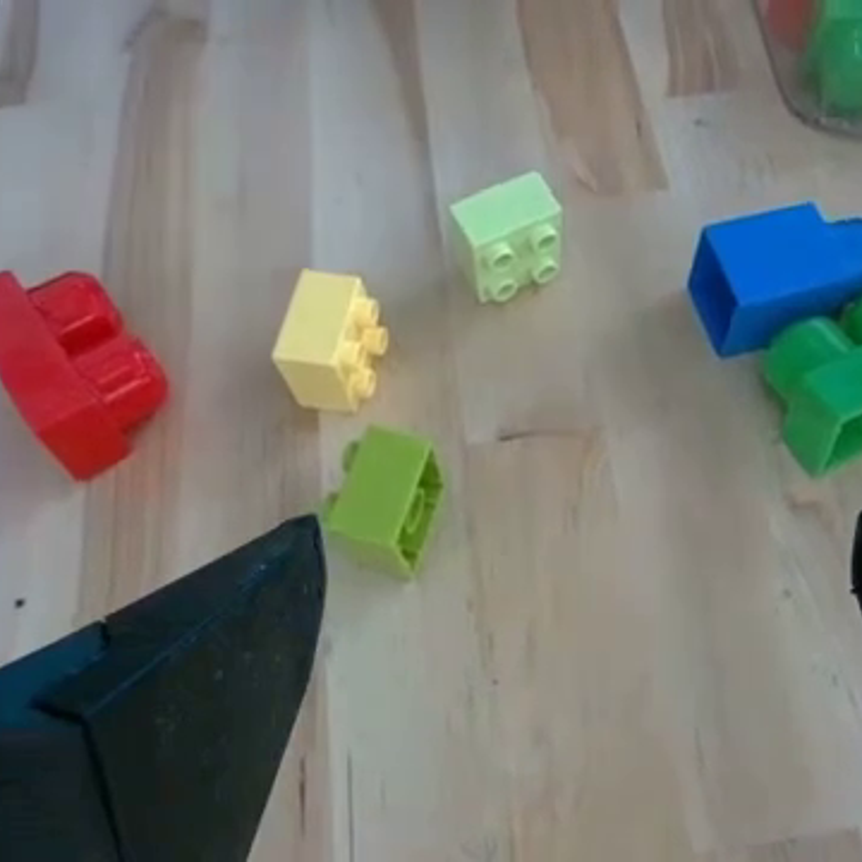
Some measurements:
Question: If the robot finishes with the blue brick seen at column 784, row 269 and moves on to the red brick seen at column 61, row 365, is its sideways motion in the image to the left or right?
Answer: Left.

Question: In pixel coordinates, is x of the red brick seen at column 61, row 365 minus x of the blue brick seen at column 784, row 269 positive or negative?
Answer: Negative.

